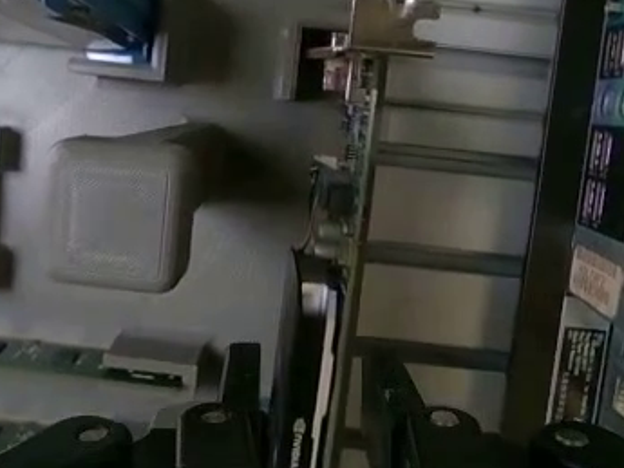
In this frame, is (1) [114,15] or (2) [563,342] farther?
(2) [563,342]

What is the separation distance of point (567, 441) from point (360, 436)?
8.02 inches

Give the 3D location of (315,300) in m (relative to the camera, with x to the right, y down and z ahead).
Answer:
(0.001, 0.019, 0.210)

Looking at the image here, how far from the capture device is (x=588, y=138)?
26.7 cm

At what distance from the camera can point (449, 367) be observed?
30.0 cm

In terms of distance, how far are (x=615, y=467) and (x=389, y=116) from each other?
198 millimetres

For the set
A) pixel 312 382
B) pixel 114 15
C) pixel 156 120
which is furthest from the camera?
pixel 156 120

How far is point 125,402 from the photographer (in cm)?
28.3

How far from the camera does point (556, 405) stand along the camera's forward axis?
0.936 ft

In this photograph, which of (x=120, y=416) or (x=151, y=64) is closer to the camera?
(x=151, y=64)

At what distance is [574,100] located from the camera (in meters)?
0.265

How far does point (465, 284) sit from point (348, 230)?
0.339 feet

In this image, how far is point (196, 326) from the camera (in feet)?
0.940

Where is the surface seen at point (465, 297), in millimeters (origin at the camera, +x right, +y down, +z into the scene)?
(61, 25, 295)

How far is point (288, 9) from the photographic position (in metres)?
0.267

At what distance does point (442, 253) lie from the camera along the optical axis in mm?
292

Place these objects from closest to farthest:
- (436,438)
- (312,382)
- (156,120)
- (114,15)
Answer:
1. (436,438)
2. (114,15)
3. (312,382)
4. (156,120)

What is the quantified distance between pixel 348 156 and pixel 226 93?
0.078 m

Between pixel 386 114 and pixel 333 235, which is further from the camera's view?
pixel 386 114

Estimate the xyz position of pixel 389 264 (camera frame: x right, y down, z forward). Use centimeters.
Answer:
(3.1, 1.2, 29.2)

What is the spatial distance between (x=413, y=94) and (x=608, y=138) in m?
0.072

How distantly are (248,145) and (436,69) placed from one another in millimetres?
80

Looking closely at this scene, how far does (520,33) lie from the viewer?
0.911 ft
